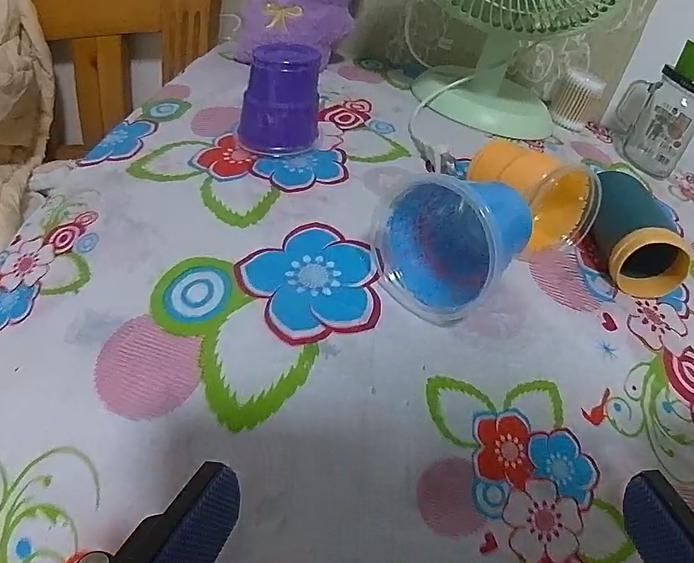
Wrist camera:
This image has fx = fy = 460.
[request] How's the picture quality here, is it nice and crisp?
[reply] A bit soft and grainy, but clear enough
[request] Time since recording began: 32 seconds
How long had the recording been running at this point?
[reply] 32 seconds
[request] Let me check the distance from the purple cup at 279,102 to the blue cup at 449,253. Give it in mm.
[reply] 172
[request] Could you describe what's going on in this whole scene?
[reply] A table covered with a bright floral cloth has several colourful cups on it, some lying on their sides and a purple one standing upside down. Behind them are a pale green fan, a glass mug with a handle and a purple plush item, with a wooden chair off to the left. The two dark tips of a gripper show at the bottom edge.
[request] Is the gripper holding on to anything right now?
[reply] No, the gripper's jaws are open and not holding anything.
[request] Which one is less deep in the scene, the orange cup at 536,200 or the spot at 450,114?
[reply] orange cup at 536,200
